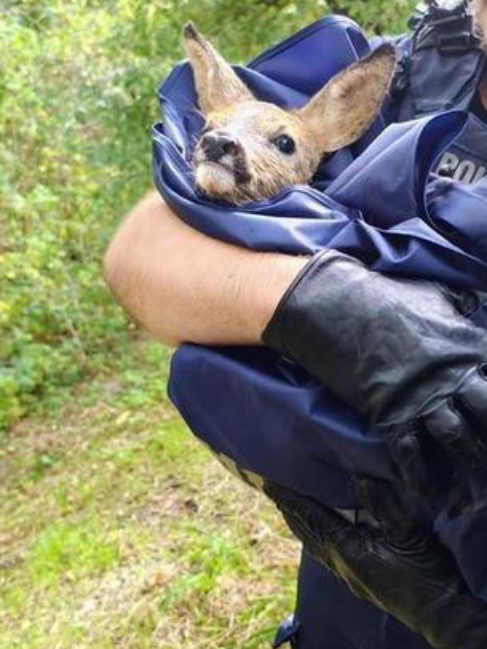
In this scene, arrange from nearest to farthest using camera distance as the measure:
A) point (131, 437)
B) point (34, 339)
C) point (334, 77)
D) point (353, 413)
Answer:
point (353, 413), point (334, 77), point (131, 437), point (34, 339)

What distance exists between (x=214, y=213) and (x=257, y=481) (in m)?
0.53

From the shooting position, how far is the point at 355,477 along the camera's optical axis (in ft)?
4.92

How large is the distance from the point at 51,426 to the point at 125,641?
5532mm

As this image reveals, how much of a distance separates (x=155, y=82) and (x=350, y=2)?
6.21 feet

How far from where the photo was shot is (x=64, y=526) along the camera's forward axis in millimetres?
6092

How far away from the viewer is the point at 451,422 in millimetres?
1329

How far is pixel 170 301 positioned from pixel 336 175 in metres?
0.64

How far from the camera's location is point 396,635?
5.85 ft

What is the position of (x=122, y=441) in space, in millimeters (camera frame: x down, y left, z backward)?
(970, 990, -7786)

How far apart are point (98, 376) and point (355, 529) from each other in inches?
355

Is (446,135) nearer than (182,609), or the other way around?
(446,135)

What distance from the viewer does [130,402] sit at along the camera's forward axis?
902cm

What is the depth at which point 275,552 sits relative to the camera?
4688 mm

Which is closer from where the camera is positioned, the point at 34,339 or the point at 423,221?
the point at 423,221

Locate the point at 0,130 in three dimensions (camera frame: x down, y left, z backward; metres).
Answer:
(-2.09, 2.61, -10.53)

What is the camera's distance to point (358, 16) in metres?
7.64

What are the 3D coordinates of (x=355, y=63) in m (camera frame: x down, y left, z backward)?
(-0.59, -0.26, -2.14)

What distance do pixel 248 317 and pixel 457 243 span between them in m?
0.37

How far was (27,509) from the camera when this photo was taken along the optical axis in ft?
24.0

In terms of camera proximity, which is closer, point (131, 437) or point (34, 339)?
point (131, 437)

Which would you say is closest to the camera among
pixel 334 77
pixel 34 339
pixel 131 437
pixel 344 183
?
pixel 344 183

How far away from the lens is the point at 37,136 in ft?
34.0
